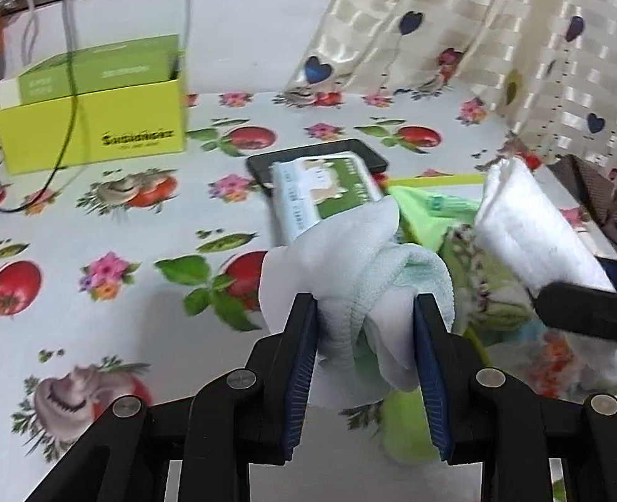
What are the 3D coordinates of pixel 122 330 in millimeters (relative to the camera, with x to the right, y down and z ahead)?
(-146, 64, 272)

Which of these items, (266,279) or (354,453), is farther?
(354,453)

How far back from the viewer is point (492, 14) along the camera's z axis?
49.0 centimetres

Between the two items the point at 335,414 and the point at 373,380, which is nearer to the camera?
the point at 373,380

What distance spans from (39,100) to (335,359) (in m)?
0.466

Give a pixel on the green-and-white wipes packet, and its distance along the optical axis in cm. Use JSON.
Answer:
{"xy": [325, 195], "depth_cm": 30.0}

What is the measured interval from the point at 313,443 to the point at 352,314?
0.508 feet

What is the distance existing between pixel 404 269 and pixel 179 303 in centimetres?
22.5

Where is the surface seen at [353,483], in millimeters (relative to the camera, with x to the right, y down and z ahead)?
(23, 143, 204)

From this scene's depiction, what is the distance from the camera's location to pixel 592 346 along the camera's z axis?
0.385 ft

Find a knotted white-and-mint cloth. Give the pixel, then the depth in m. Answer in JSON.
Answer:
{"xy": [369, 281], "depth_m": 0.112}

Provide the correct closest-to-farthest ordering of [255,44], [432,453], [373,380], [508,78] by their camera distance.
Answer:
[373,380] → [432,453] → [255,44] → [508,78]

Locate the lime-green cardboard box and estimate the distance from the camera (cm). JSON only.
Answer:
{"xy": [112, 137], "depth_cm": 42.1}

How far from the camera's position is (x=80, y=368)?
9.56 inches

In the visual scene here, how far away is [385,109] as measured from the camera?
606 mm

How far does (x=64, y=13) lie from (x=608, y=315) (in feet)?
2.408

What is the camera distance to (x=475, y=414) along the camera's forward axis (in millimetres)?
71

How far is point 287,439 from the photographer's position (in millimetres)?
74

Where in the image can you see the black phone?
[363,154]

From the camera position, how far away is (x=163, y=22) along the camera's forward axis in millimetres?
498

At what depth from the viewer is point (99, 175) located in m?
0.416
